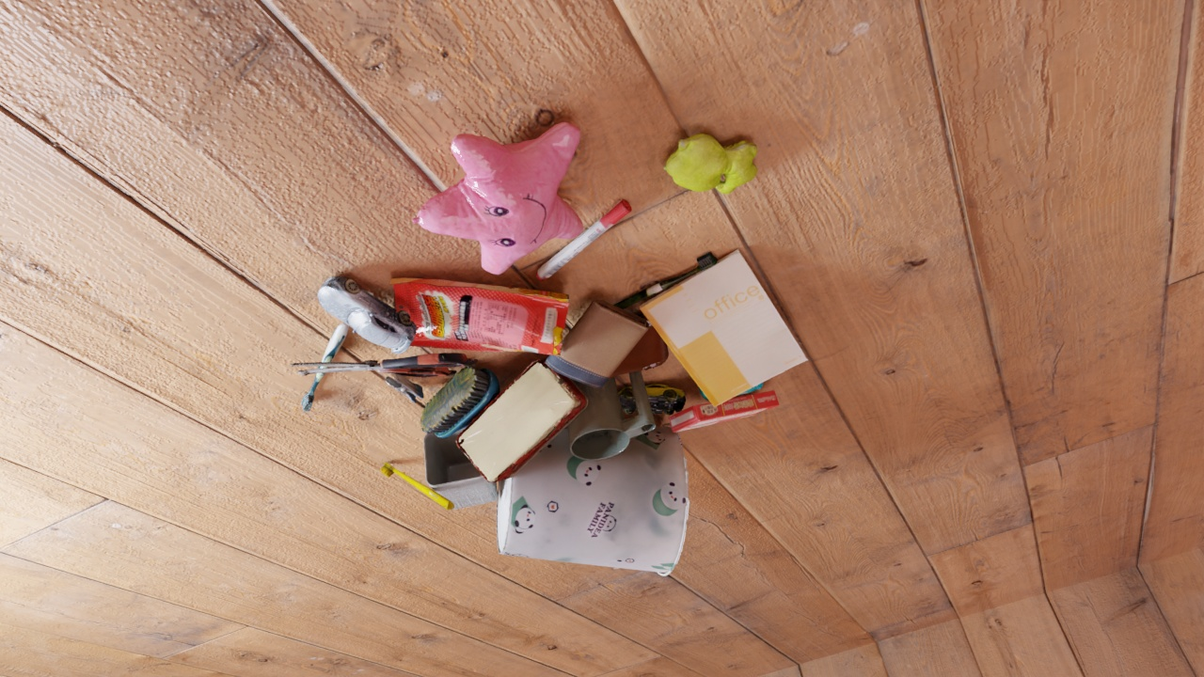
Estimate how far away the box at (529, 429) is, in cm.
114.7
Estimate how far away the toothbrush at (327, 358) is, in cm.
110.1
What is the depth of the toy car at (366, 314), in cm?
99.7
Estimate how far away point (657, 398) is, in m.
1.252
